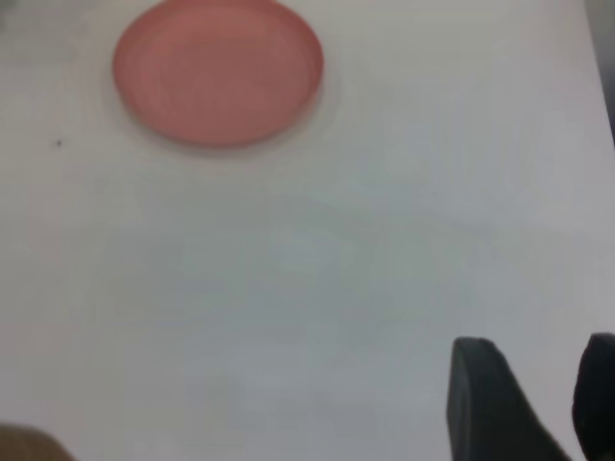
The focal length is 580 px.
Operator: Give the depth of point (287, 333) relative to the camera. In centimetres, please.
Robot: 44.7 cm.
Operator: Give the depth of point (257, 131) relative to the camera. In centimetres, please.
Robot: 54.4 cm.
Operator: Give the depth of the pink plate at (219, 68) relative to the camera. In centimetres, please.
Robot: 58.2 cm.
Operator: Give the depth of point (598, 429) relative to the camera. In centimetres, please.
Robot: 12.2 cm.
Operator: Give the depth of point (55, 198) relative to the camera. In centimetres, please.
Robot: 50.2 cm.
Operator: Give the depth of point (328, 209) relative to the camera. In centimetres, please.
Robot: 50.7 cm.
